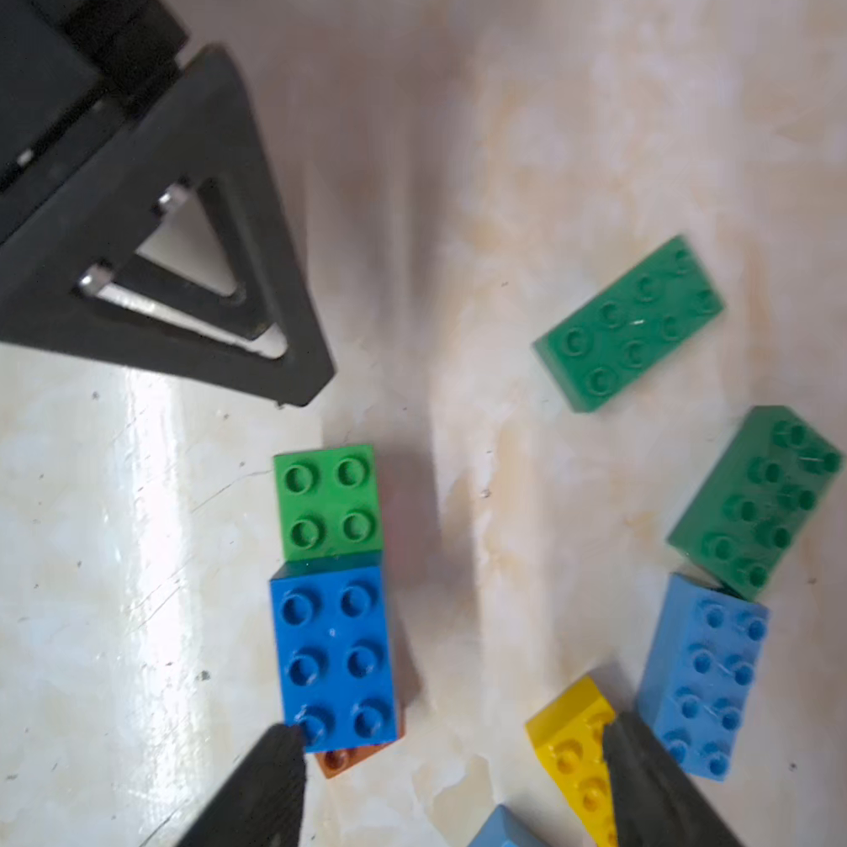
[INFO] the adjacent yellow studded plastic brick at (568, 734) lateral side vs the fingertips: right
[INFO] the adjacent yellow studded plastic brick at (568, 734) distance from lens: 20.8 centimeters
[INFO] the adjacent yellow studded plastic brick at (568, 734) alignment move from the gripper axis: right by 4.0 centimeters, down by 9.7 centimeters
